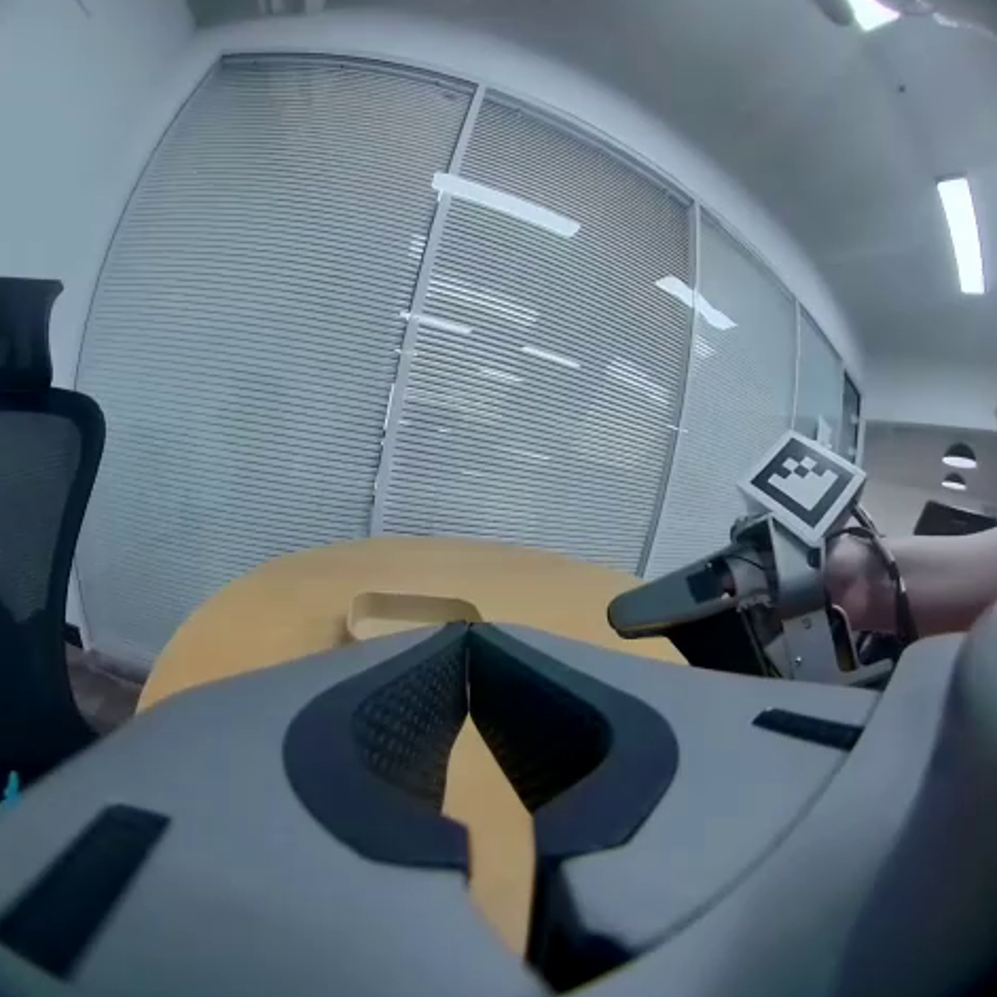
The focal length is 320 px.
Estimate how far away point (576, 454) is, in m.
1.177
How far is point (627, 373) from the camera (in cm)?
119.7
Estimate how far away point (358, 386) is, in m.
0.934
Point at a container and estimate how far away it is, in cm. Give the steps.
Position in the image: (413, 617)
Endpoints: (348, 617), (465, 600)
Size in pixels = sqrt((465 - 348)**2 + (617 - 600)**2) = 118 px
True size ~ 17.6 cm
Depth = focal length * true size / size in pixels = 320 * 17.6 / 118 = 47.7 cm
